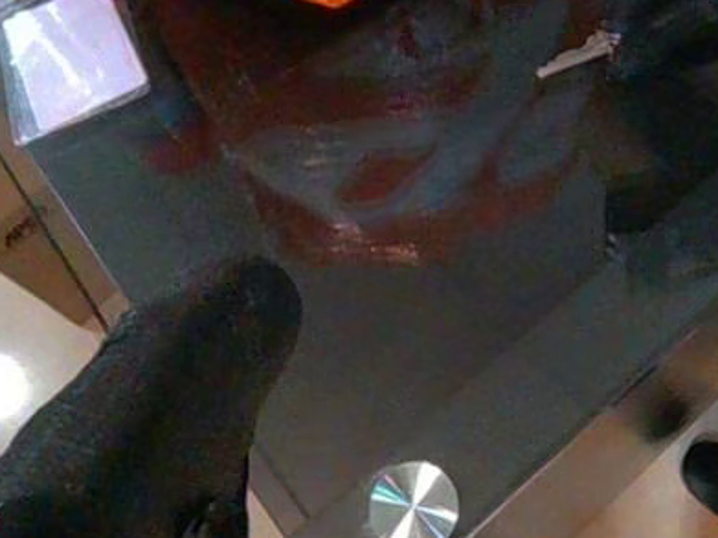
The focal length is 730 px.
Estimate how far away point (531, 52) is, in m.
0.298
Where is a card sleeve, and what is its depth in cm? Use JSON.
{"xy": [68, 65], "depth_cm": 31.4}
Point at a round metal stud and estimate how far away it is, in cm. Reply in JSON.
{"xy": [412, 507], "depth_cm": 21.6}
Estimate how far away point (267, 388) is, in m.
0.091
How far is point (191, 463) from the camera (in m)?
0.071
